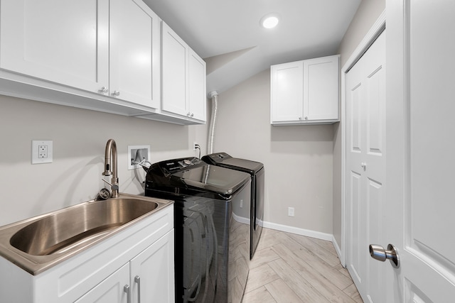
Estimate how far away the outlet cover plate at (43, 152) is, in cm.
97.3
